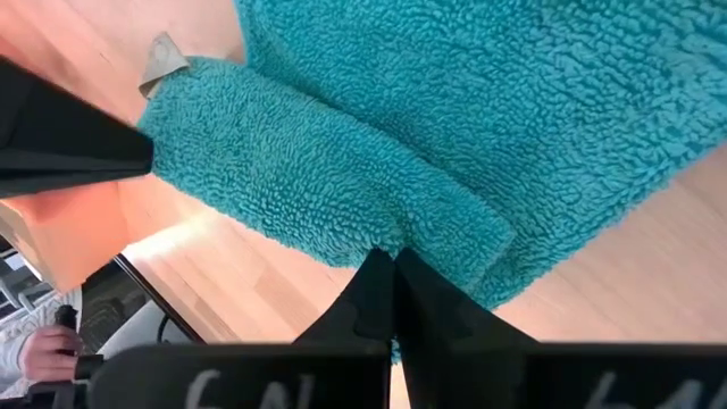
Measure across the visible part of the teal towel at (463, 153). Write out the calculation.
True size: about 16.5 cm
Endpoints: (156, 153), (703, 153)
Apparent size = 703 - 156 = 547 px
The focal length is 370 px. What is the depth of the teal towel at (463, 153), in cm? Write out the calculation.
Distance from the camera = focal length * true size / apparent size = 370 * 16.5 / 547 = 11.2 cm
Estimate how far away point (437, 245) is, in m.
0.11
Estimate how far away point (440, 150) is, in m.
0.12
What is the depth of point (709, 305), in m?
0.10
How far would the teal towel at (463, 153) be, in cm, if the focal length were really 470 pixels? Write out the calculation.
Distance from the camera = focal length * true size / apparent size = 470 * 16.5 / 547 = 14.2 cm
